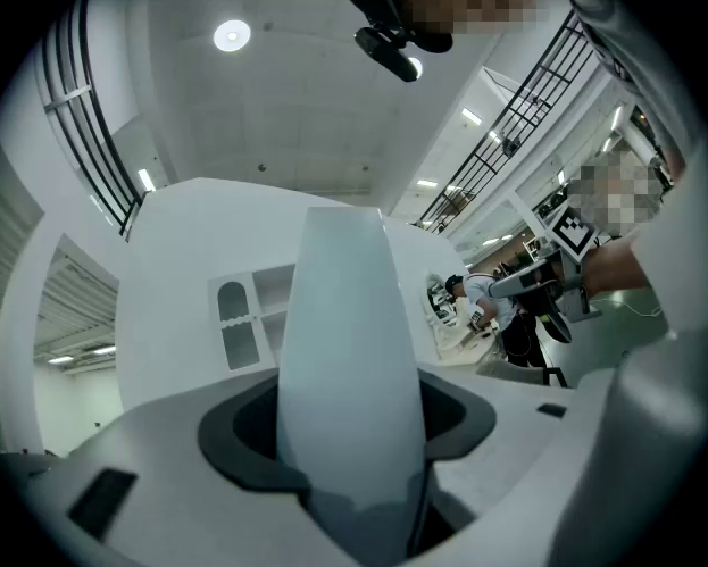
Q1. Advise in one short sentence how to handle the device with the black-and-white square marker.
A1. Hold it steady and keep the square marker uncovered.

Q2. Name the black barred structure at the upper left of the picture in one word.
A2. railing

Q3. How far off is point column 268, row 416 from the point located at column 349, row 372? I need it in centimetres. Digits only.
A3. 5.0

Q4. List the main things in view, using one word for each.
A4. railings, lights, ceiling, wall, shelf, people, marker

